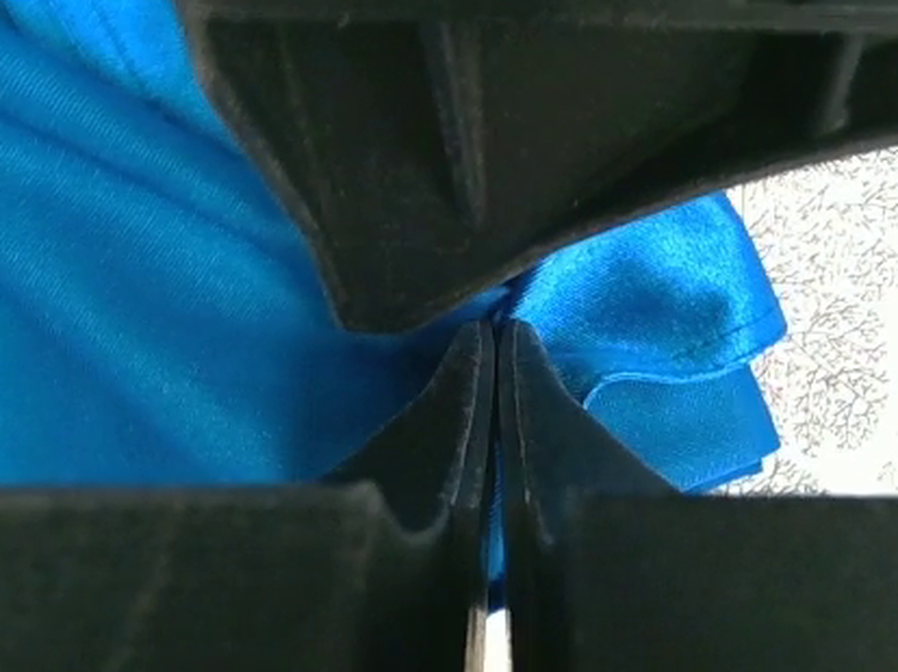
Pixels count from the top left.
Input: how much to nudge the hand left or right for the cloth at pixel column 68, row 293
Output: left: 0.071 m
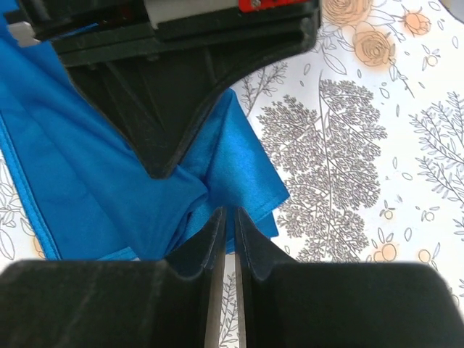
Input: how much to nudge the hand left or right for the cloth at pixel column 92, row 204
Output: left: 0.087 m
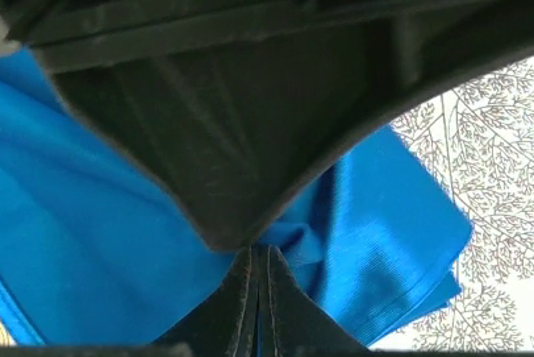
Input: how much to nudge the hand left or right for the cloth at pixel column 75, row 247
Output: left: 0.066 m
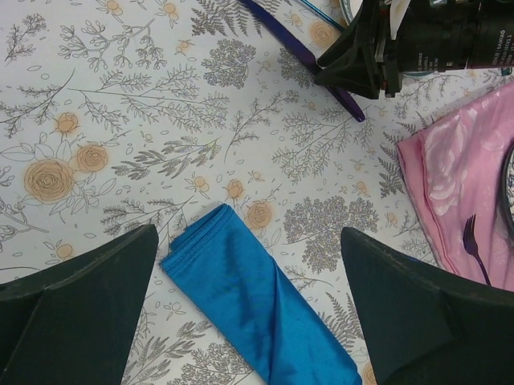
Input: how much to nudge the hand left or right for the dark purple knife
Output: right: 0.050 m
